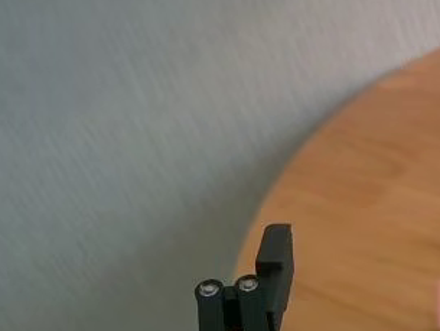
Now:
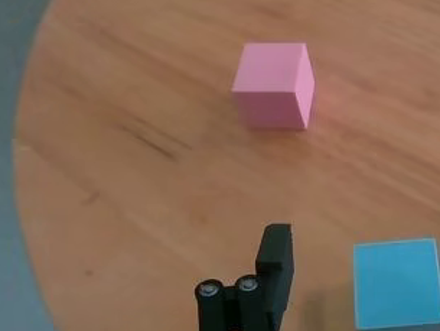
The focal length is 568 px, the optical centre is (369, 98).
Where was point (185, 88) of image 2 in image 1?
[379, 329]
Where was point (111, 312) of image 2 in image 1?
out of view
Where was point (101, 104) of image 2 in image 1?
out of view
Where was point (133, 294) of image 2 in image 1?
out of view
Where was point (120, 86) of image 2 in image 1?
out of view
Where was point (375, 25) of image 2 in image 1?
out of view
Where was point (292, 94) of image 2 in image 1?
out of view
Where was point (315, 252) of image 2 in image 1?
out of view
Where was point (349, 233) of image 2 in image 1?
out of view
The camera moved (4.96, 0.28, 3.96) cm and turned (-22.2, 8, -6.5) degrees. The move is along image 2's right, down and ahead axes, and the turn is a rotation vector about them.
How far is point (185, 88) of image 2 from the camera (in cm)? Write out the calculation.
Same point in image 1: (379, 329)
Lens distortion: small
With the camera's turn undone = (379, 329) rotated by (22.2, -8, 6.5) degrees = (288, 94)
Parallax in x = 288 − 185 = 103 px
Pixels from centre = 288 − 369 = -81 px
Depth = (focal length × move right − pixels from centre × move ahead) ÷ parallax = (568 × 4.96 − (-81) × 3.96) ÷ 103 = (2817.28 − (-320.76)) ÷ 103 = 3138.04 ÷ 103 = 30.5 cm
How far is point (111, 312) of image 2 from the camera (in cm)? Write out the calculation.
Same point in image 1: out of view, so can't triangulate
Estimated depth ≈ 22.8 cm
